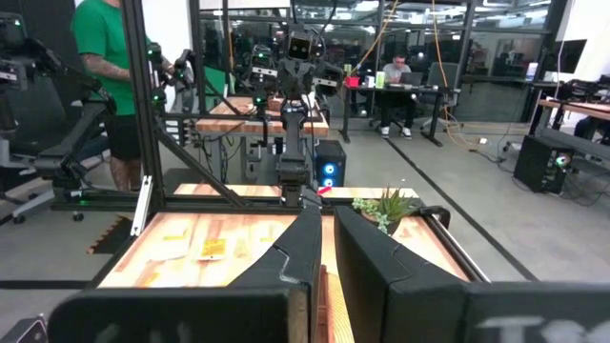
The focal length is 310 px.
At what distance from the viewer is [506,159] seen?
3.56 m

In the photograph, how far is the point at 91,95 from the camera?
37.37 inches

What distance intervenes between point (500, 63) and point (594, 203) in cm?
230.4

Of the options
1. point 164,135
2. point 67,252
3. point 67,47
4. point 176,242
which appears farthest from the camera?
point 67,47

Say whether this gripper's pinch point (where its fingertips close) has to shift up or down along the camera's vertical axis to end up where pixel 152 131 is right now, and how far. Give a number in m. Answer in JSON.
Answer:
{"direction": "up", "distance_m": 0.113}

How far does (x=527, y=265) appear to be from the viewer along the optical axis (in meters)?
1.83

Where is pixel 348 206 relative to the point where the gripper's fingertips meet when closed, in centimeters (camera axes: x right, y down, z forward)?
(11.1, 7.8, 74.2)

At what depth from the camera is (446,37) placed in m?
4.07

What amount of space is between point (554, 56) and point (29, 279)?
5.00 metres

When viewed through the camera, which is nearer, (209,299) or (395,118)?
(209,299)

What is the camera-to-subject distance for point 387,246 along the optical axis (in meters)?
0.07

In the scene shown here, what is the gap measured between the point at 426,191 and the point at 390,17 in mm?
2449

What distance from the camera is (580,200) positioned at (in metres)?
2.67

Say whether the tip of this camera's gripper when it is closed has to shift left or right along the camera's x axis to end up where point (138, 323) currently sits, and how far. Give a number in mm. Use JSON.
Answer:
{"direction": "left", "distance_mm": 29}

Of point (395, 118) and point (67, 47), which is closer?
point (67, 47)

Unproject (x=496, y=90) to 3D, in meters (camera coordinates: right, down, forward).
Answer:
(2.667, -1.112, 4.258)

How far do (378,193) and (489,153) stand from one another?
3.44 meters

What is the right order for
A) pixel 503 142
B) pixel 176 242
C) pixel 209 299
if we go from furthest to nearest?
pixel 503 142 → pixel 176 242 → pixel 209 299

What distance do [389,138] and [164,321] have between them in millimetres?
4395

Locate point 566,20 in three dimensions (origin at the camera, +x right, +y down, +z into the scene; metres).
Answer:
(3.169, -1.816, 3.696)

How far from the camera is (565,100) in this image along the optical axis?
3.01 metres

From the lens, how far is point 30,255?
5.902 ft

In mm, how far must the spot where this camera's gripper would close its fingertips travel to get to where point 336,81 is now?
553

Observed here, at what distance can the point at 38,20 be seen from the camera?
2194 mm

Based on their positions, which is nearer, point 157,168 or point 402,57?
point 157,168

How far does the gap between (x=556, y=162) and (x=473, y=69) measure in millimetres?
2033

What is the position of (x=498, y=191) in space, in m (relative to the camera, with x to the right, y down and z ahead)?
(1.776, 0.182, 2.796)
